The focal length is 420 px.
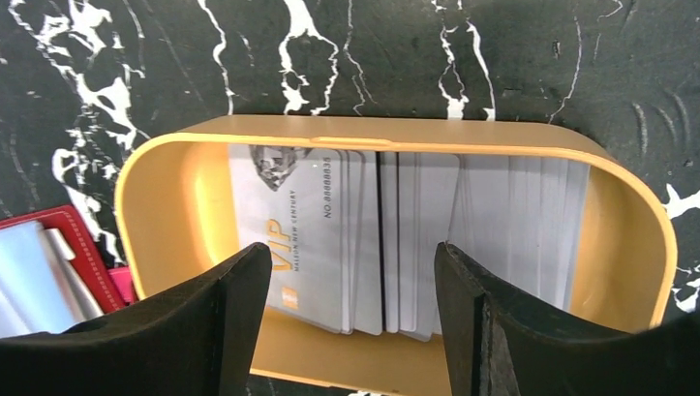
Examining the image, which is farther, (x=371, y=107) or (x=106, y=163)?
(x=106, y=163)

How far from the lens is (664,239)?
11.1 cm

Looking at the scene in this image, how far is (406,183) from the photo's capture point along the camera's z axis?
0.152 metres

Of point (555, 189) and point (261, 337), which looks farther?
point (261, 337)

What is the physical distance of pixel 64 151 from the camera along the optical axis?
0.218m

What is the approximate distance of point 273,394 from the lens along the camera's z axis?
245 mm

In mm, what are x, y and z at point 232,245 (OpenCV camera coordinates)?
(-56, 23, 203)

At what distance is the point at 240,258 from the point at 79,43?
0.139m

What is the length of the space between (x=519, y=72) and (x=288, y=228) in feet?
0.352

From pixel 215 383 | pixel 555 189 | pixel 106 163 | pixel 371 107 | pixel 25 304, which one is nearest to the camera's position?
pixel 215 383

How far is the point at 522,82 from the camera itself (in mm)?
145

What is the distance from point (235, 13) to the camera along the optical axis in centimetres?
16.6

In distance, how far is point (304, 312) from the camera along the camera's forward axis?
0.191 meters

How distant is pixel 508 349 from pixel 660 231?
0.072 m

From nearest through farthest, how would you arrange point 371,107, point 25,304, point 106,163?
point 371,107 < point 106,163 < point 25,304

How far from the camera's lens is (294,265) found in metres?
0.183

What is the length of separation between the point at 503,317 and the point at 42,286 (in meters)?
0.266

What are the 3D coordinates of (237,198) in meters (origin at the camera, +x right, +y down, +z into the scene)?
(-0.048, 0.000, 0.184)

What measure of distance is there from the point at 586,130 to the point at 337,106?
0.093 metres

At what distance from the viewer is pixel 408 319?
0.569 feet

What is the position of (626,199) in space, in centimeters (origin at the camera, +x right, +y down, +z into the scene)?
(9.2, 0.1, 13.3)

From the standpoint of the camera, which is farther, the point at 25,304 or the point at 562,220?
the point at 25,304

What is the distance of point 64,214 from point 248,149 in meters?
0.131
